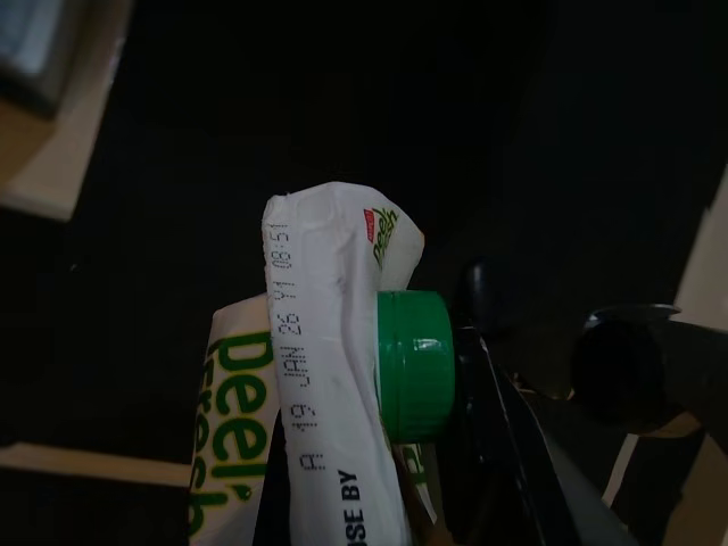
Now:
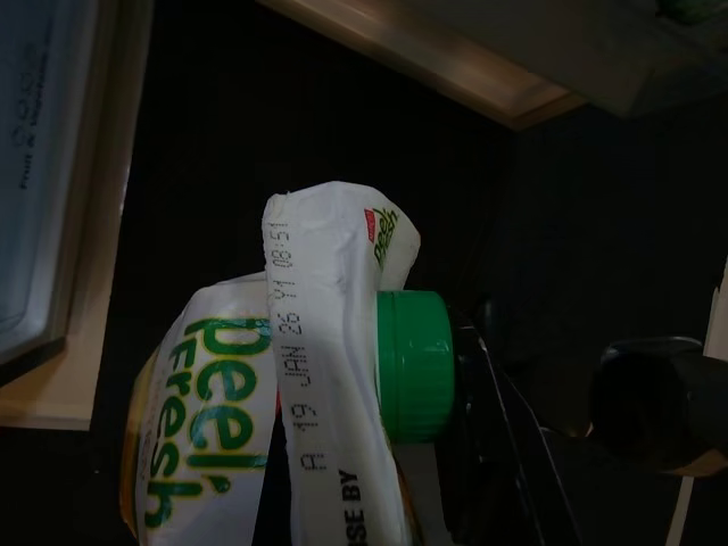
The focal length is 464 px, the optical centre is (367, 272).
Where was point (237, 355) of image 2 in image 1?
moved
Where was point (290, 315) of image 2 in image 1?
moved
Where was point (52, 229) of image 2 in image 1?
out of view
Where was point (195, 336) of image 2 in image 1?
on the gripper
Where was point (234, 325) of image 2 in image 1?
moved
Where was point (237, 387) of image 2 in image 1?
moved
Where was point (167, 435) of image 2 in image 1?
on the gripper
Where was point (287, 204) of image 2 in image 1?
on the gripper
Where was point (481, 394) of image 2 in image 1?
on the gripper
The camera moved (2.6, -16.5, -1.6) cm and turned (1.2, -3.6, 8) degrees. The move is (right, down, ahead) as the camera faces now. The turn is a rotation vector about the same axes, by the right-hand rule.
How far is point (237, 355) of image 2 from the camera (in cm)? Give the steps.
In image 1: it moved, so can't triangulate
Estimated depth ≈ 9.1 cm
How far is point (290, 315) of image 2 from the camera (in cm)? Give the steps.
In image 1: it moved, so can't triangulate
Estimated depth ≈ 7.3 cm
